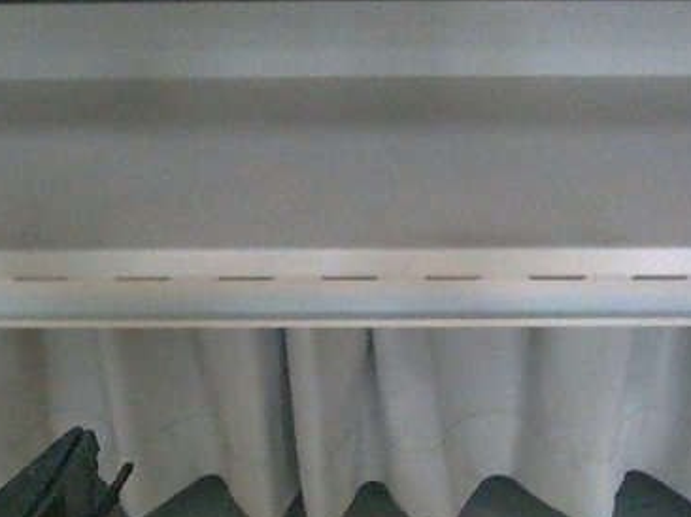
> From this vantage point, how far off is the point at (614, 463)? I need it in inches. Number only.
31.6
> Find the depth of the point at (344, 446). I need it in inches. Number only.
31.0
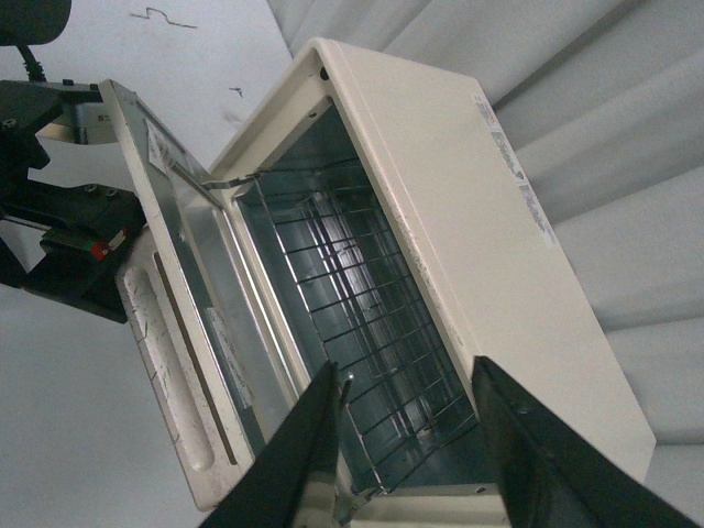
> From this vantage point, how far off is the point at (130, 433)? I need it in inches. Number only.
11.7
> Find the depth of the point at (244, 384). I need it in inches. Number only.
8.3
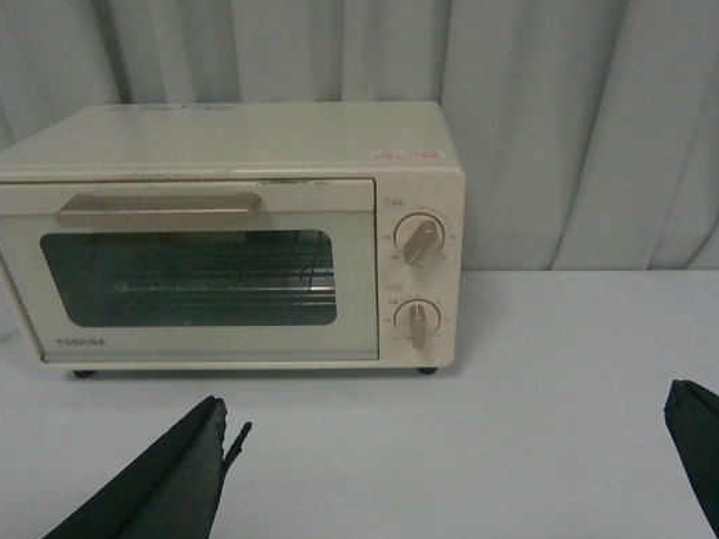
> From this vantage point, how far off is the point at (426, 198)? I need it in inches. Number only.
14.0
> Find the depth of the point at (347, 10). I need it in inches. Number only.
17.6
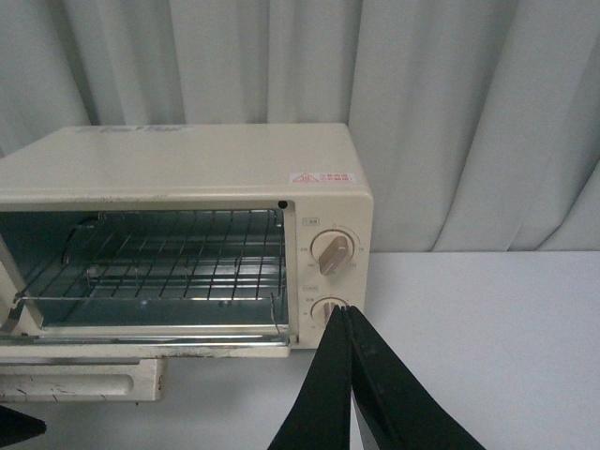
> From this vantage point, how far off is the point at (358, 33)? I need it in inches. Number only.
16.0
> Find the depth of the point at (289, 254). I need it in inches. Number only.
12.6
